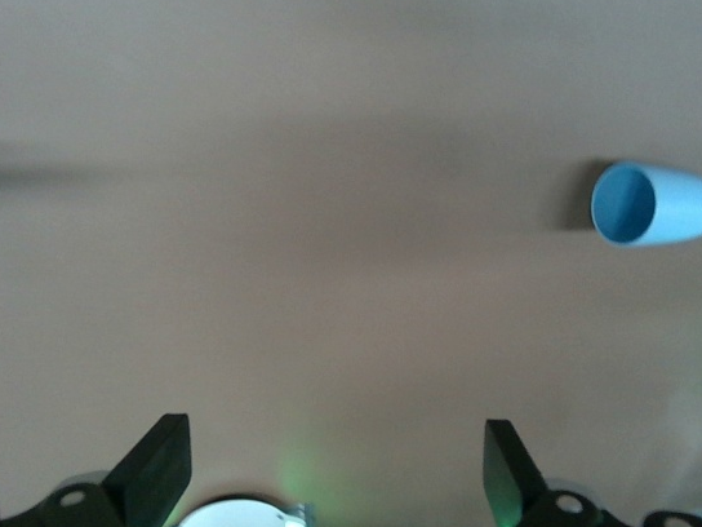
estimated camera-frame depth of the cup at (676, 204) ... 441 mm
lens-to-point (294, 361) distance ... 549 mm
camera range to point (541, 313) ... 573 mm
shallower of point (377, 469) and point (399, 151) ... Point (399, 151)
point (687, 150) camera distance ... 493 mm
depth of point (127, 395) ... 537 mm
